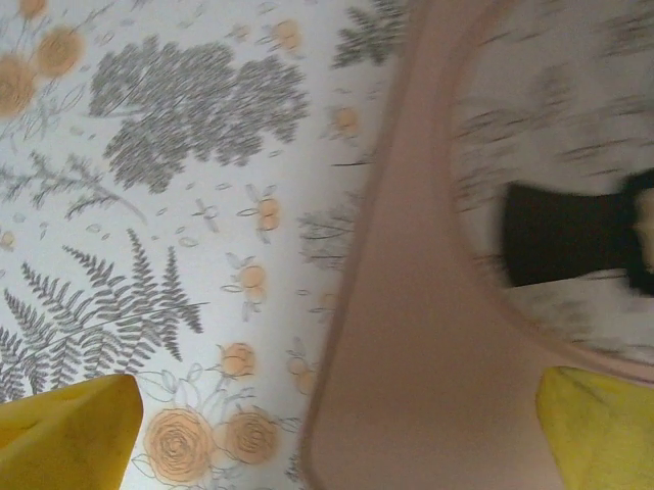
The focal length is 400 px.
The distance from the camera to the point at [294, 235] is 0.206 m.
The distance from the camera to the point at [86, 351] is 0.224 m.
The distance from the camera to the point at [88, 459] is 0.077 m.
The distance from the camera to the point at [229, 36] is 0.218 m.
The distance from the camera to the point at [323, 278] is 0.202 m.
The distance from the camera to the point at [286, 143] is 0.209 m.
